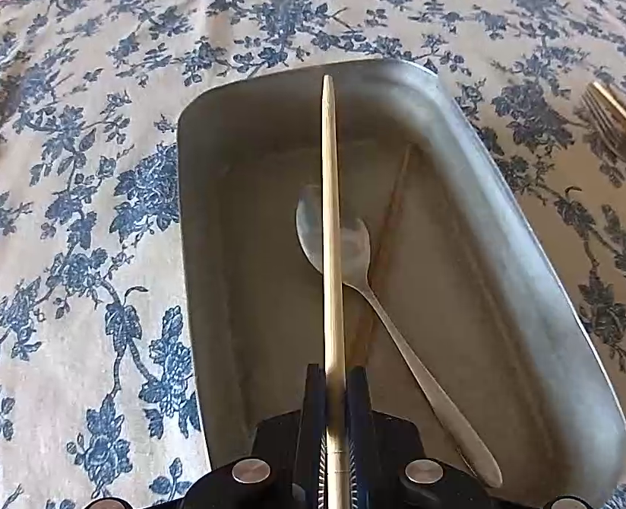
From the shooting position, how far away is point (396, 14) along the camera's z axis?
0.341m

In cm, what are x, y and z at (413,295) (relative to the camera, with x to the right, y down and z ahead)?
(4.4, 1.8, 20.1)

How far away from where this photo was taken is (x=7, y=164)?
275 millimetres

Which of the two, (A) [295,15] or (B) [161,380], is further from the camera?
(A) [295,15]

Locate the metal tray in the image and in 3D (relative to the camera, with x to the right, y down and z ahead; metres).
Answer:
[520, 233], at (0.076, -0.008, 0.159)

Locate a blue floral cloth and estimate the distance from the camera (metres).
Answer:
[34,203], 0.251 metres

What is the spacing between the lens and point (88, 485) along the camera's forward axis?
162 mm

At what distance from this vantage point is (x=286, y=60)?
306mm

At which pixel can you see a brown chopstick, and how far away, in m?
[393, 218], 0.224 m

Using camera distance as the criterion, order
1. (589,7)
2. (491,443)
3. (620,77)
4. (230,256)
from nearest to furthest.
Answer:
(491,443) → (230,256) → (620,77) → (589,7)

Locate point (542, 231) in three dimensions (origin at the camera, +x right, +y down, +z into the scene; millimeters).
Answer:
(117, -12, 218)

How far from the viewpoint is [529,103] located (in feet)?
0.890

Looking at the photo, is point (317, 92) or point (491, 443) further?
point (317, 92)

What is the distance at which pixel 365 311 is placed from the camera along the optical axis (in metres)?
0.198

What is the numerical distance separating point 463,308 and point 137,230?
0.540 feet

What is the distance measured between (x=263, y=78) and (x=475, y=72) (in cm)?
16.4

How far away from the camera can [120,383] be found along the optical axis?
0.187 meters

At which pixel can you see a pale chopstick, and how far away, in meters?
[332, 218], 0.158 meters

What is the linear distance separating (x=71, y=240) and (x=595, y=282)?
274 millimetres

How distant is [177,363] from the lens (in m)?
0.191
